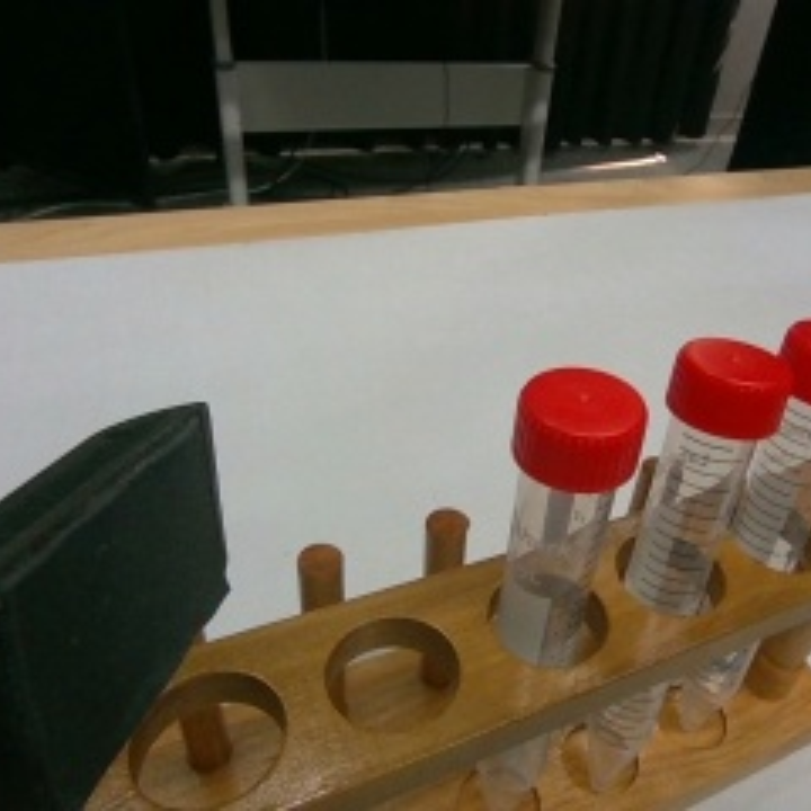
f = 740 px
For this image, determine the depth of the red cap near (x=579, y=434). Approximately 10.7cm
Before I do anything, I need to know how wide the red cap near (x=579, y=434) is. Approximately 1.9cm
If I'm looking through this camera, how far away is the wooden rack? Approximately 12.1cm
